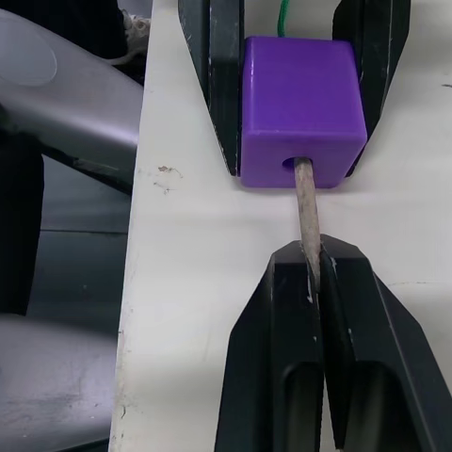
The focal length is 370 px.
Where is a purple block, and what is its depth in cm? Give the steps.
Pixel: (303, 108)
Opposite edges: (242, 111), (363, 114)
Span in pixels = sqrt((363 - 242)^2 + (114 - 111)^2) = 121 px
Physical span: about 3.0 cm
Distance = focal length * physical span / span in pixels = 370 * 3.0 / 121 = 9.2 cm
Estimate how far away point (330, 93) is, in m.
0.092
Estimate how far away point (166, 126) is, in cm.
11.5
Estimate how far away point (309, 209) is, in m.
0.094
